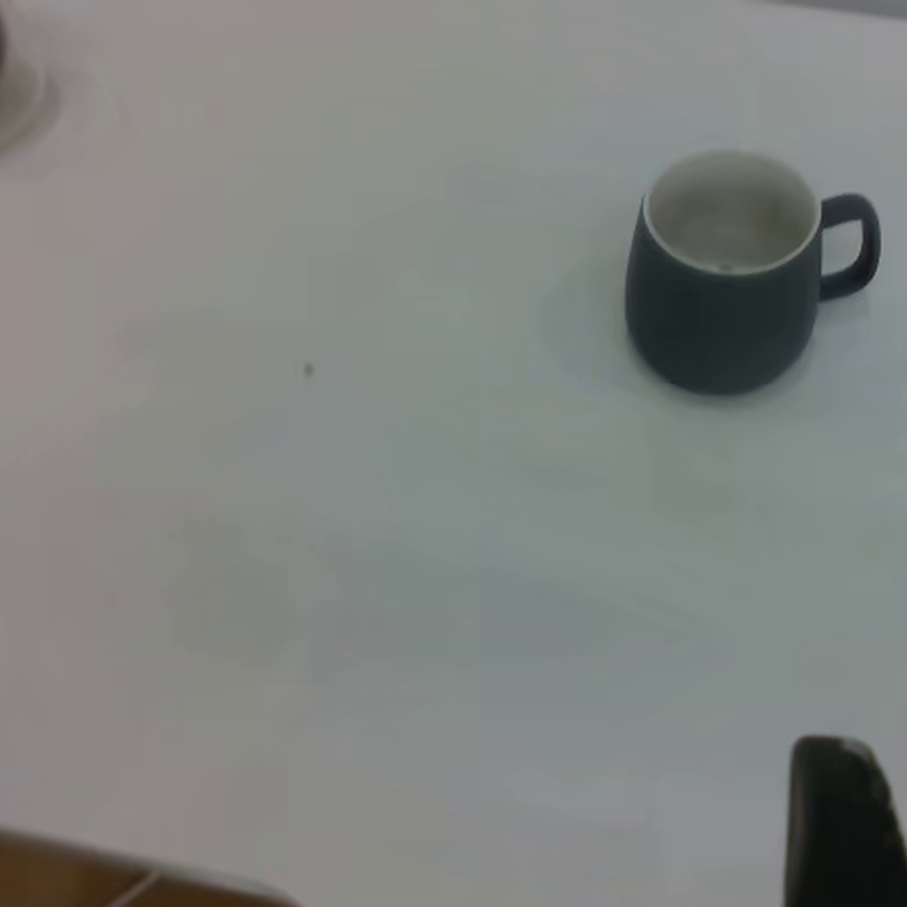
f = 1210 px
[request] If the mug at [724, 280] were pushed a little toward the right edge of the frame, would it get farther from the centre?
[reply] yes
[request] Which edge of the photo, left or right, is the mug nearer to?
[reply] right
